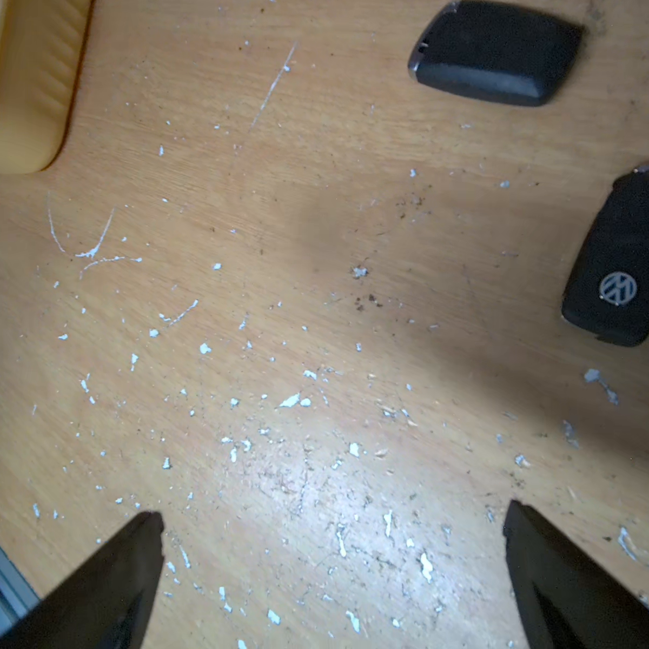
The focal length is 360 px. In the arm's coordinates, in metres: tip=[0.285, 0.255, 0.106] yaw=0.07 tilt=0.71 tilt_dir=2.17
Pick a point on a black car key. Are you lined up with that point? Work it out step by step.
Black car key: pixel (634, 253)
Where the gripper would land if it went straight down: (405, 454)
Offset right in the picture ≈ 0.095 m
Offset up in the picture ≈ 0.082 m
Picture right, in the arm's axes = (cos(yaw), sin(yaw)) = (cos(0.07), sin(0.07)) = (0.998, 0.070)
Picture up, in the arm's axes = (-sin(yaw), cos(yaw)) = (-0.070, 0.998)
Move = offset right × picture right + offset up × picture up = 0.095 × (0.998, 0.070) + 0.082 × (-0.070, 0.998) = (0.089, 0.088) m
New position = tip + move = (0.285, 0.255) + (0.089, 0.088) = (0.374, 0.343) m
Length of the move = √(0.089² + 0.088²) = 0.125 m
Lined up (within 0.02 m)? 0.125 ≥ 0.02, so no
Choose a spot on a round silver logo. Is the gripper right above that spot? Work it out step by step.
Round silver logo: pixel (616, 285)
Where the gripper would land if it went straight down: (405, 454)
Offset right in the picture ≈ 0.088 m
Offset up in the picture ≈ 0.070 m
Picture right, in the arm's axes = (cos(yaw), sin(yaw)) = (cos(0.07), sin(0.07)) = (0.998, 0.070)
Picture up, in the arm's axes = (-sin(yaw), cos(yaw)) = (-0.070, 0.998)
Move = offset right × picture right + offset up × picture up = 0.088 × (0.998, 0.070) + 0.070 × (-0.070, 0.998) = (0.083, 0.076) m
New position = tip + move = (0.285, 0.255) + (0.083, 0.076) = (0.368, 0.331) m
Length of the move = √(0.083² + 0.076²) = 0.113 m
Lined up (within 0.02 m)? 0.113 ≥ 0.02, so no
